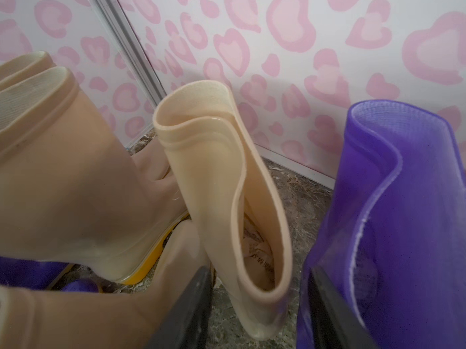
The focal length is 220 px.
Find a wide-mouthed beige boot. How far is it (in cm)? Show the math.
Location: (45, 192)
Opposite edges: (42, 260), (80, 90)
Span in pixels = √((80 − 42)² + (260 − 90)²) = 174 px
Real span ≈ 16.2 cm
Depth = focal length × real span / span in pixels = 220 × 16.2 / 174 = 20.5 cm
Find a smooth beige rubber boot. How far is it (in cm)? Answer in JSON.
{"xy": [205, 175], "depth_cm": 16.7}
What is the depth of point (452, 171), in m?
0.101
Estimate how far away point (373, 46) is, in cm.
24.4
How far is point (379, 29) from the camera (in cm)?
23.1
